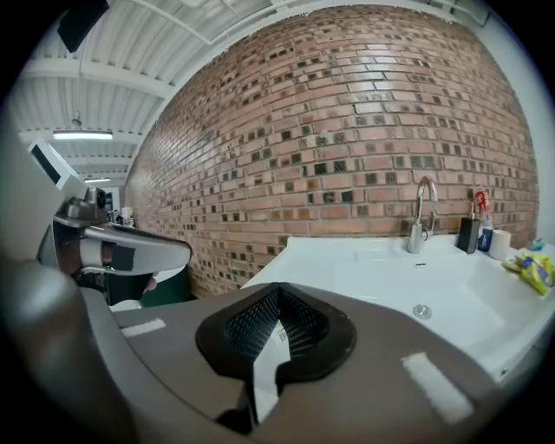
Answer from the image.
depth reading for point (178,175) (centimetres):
97.5
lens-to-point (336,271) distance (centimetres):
36.5
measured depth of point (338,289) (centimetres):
30.3
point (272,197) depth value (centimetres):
61.0
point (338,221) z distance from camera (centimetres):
50.3
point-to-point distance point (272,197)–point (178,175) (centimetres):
99.1
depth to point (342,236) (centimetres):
50.3
